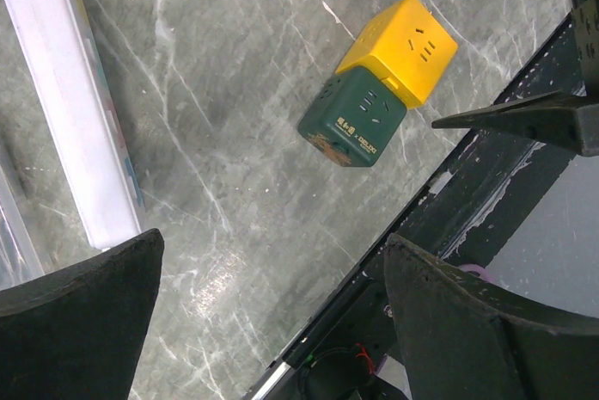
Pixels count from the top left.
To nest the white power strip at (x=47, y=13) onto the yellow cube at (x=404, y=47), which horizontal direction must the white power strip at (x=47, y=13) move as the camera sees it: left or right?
Right

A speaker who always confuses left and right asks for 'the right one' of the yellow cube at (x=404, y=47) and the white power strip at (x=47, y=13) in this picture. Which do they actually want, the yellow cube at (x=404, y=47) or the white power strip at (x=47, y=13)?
The white power strip

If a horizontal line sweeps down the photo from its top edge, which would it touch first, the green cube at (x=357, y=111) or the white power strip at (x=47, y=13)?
The white power strip

